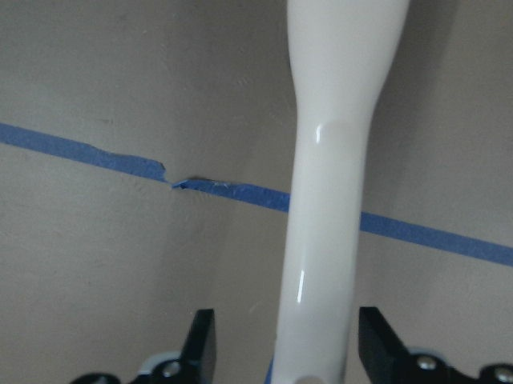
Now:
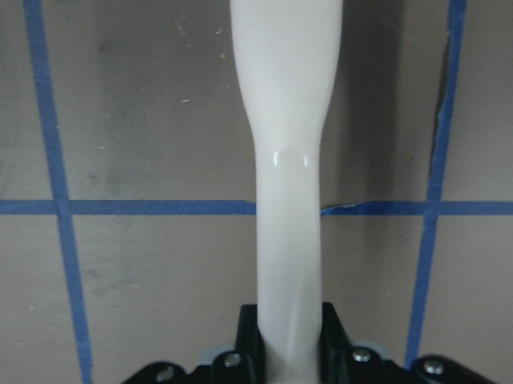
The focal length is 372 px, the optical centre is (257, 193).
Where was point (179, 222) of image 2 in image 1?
[6, 154]
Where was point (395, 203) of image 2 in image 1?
[280, 194]
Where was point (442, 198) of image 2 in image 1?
hidden
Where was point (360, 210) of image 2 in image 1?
[234, 193]
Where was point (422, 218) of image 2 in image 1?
hidden
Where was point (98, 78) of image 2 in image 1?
out of view
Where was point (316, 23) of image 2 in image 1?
out of view
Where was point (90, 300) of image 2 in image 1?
out of view
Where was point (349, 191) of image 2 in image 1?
[223, 165]
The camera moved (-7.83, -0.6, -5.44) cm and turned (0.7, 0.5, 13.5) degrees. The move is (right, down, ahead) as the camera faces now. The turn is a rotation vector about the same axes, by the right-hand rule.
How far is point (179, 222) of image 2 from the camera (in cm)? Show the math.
In image 1: (6, 154)
Lens distortion: small
Without the rotation = (6, 154) rotated by (-0.7, -0.5, -13.5) degrees = (0, 219)
Parallax in x = 0 - 179 = -179 px
Pixels from centre = 0 - 257 = -257 px
Depth = (focal length · move right - pixels from centre · move ahead) / parallax = (372 · (-7.83) - (-257) · (-5.44)) / (-179) = (-2912.76 - 1398.08) / (-179) = -4310.84 / (-179) = 24.1 cm
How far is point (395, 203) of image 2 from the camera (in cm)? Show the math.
In image 1: (280, 194)
Lens distortion: small
Without the rotation = (280, 194) rotated by (-0.7, -0.5, -13.5) degrees = (277, 193)
Parallax in x = 277 - 395 = -118 px
Pixels from centre = 277 - 257 = 20 px
Depth = (focal length · move right - pixels from centre · move ahead) / parallax = (372 · (-7.83) - 20 · (-5.44)) / (-118) = (-2912.76 - (-108.8)) / (-118) = -2803.96 / (-118) = 23.8 cm
